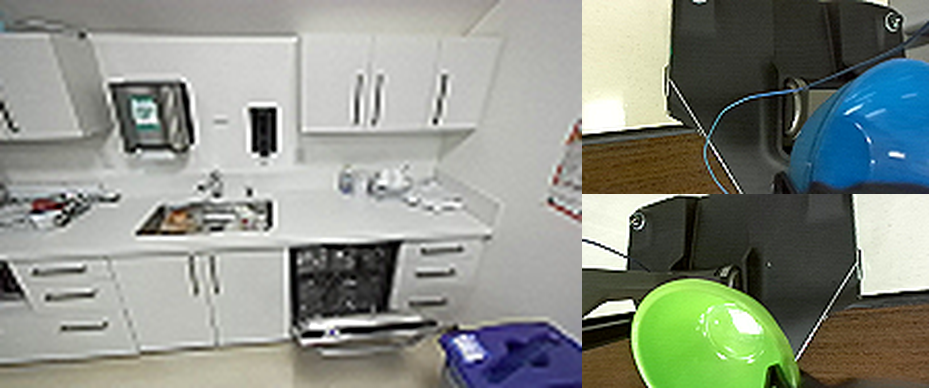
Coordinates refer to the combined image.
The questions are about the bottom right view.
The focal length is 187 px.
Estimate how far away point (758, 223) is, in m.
0.43
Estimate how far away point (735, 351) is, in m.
0.17
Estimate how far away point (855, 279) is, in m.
0.37
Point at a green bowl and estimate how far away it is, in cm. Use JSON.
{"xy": [710, 339], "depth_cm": 17.1}
